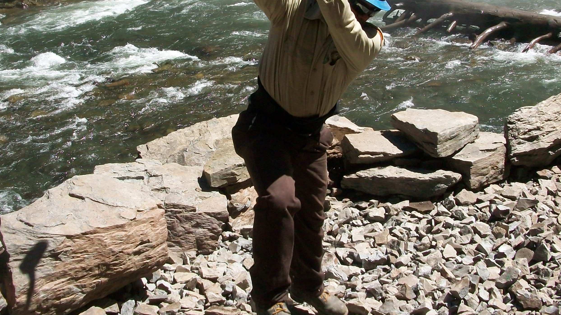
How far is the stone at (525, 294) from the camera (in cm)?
358.4
